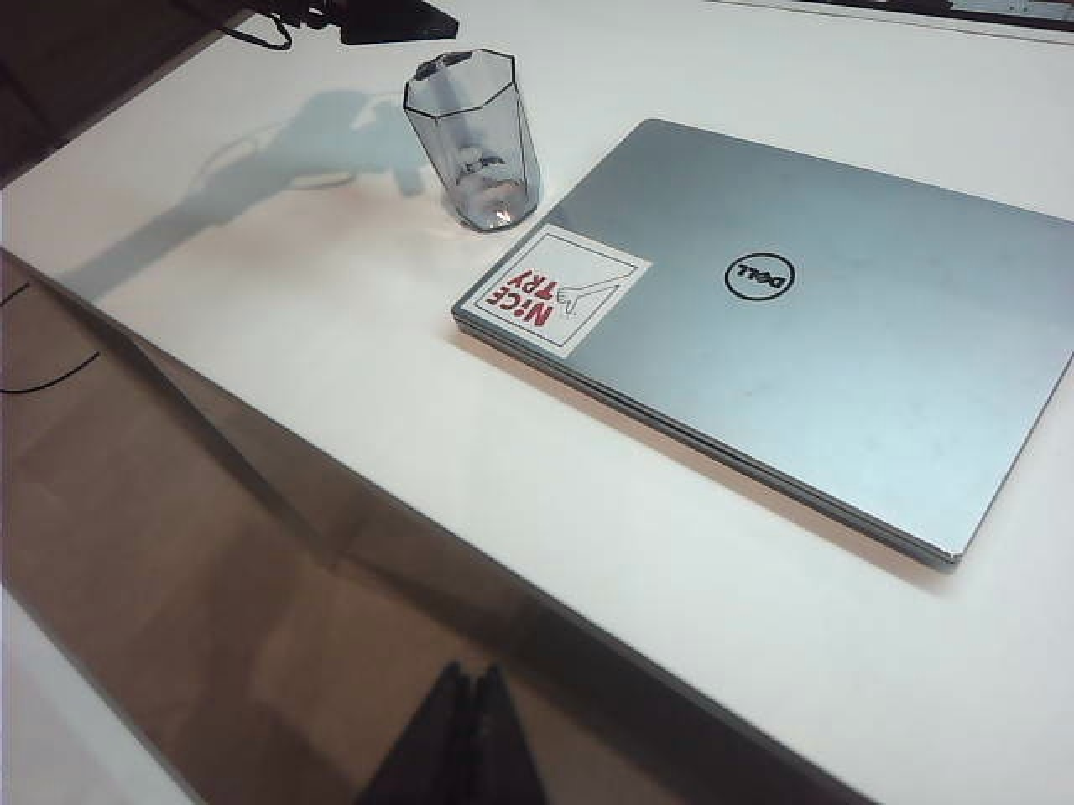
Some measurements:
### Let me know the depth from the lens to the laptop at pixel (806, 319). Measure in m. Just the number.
0.428

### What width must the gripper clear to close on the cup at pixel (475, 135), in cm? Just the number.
7.2

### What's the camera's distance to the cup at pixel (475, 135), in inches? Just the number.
19.5

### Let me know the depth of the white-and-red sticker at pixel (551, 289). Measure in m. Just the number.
0.489

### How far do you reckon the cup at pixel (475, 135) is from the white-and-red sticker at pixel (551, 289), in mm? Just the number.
112

